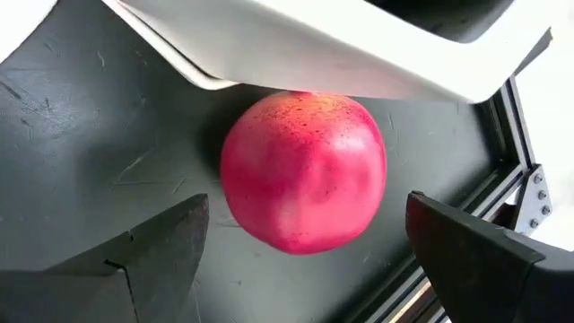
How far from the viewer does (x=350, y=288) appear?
0.708 feet

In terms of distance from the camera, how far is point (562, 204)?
0.301m

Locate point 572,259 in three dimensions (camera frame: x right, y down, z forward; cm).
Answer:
(6.0, 2.1, 6.1)

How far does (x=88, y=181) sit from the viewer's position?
137mm

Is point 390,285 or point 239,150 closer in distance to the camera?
point 239,150

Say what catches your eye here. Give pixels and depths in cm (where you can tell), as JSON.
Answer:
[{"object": "apple", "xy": [303, 170], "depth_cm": 10.6}, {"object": "pot", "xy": [314, 45]}]

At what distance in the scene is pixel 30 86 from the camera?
12.6 centimetres

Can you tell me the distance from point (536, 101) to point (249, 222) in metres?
0.298

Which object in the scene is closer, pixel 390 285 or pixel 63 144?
pixel 63 144

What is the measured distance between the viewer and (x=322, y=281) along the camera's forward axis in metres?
0.204

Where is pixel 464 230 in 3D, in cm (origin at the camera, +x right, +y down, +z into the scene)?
(4.7, 1.8, 7.6)

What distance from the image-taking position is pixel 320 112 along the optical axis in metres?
0.116

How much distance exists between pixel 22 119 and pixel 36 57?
0.091ft

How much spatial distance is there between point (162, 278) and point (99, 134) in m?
0.095

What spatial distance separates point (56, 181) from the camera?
0.133 m

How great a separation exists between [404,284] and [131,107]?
22.4cm

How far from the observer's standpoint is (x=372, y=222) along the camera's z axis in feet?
0.712

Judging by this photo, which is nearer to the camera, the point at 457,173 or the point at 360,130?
the point at 360,130
